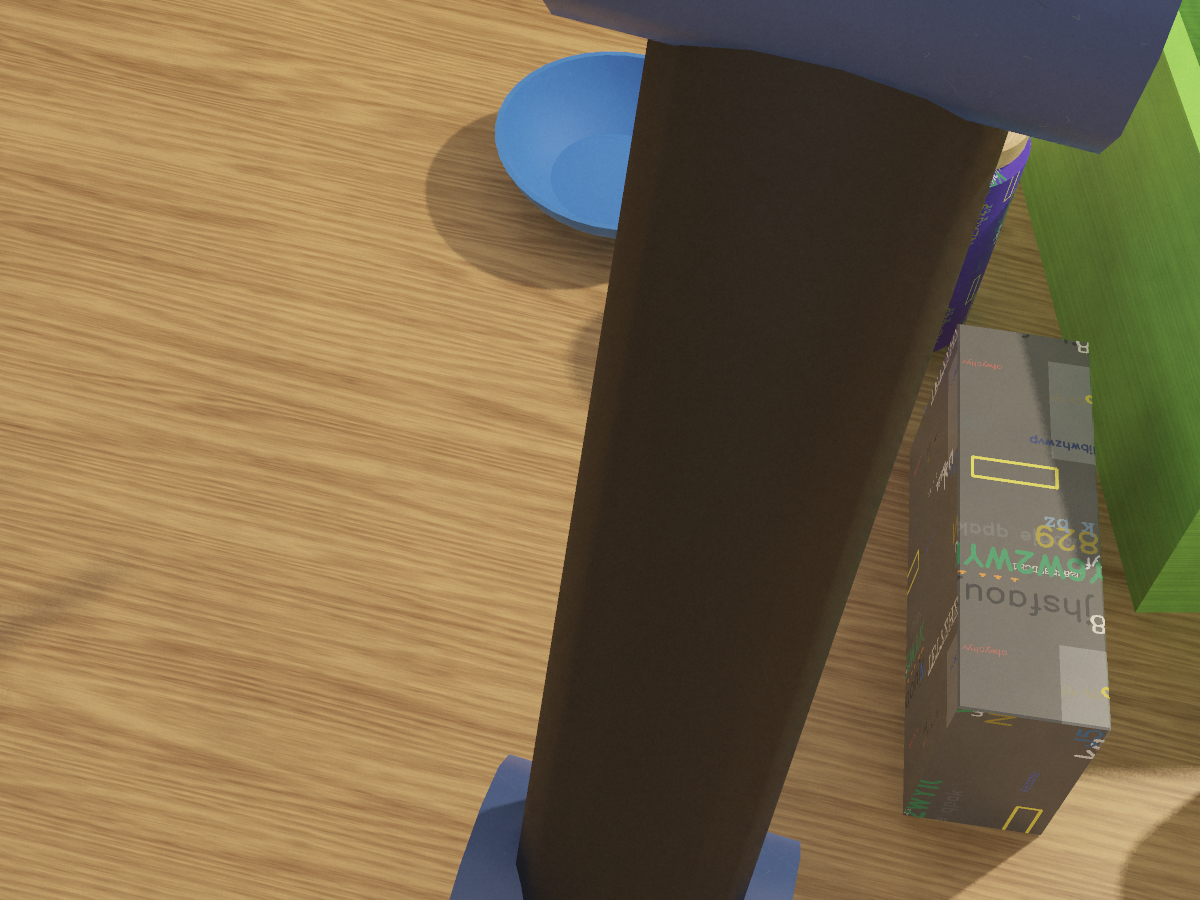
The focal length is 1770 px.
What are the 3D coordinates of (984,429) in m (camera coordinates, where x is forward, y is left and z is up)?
(0.739, -0.160, 0.009)

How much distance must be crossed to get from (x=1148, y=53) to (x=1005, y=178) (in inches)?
21.23

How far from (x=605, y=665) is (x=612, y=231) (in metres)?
0.482

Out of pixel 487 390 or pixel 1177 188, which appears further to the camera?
pixel 487 390

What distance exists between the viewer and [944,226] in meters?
0.323

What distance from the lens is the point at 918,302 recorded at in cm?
33.6

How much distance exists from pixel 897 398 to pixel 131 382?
0.556m

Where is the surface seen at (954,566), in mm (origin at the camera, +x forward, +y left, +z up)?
(704, -141, -46)

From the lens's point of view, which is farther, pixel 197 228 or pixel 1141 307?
pixel 197 228

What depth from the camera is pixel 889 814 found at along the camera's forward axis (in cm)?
73.6

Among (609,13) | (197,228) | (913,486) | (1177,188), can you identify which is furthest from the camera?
(197,228)

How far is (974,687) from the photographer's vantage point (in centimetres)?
66.5

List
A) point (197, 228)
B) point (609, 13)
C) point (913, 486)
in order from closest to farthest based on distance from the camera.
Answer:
point (609, 13), point (913, 486), point (197, 228)

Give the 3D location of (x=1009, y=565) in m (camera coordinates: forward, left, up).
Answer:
(0.700, -0.162, -0.046)

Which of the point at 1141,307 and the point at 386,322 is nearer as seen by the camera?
the point at 1141,307

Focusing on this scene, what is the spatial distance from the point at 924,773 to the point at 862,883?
0.054 meters

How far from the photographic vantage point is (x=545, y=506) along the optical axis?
2.671ft

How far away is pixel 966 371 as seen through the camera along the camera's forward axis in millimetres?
757

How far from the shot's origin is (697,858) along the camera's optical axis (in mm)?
466

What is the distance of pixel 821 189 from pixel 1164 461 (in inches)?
20.21

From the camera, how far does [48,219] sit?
893 millimetres

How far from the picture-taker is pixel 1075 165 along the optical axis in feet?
2.897

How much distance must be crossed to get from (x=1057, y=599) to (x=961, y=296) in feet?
0.678
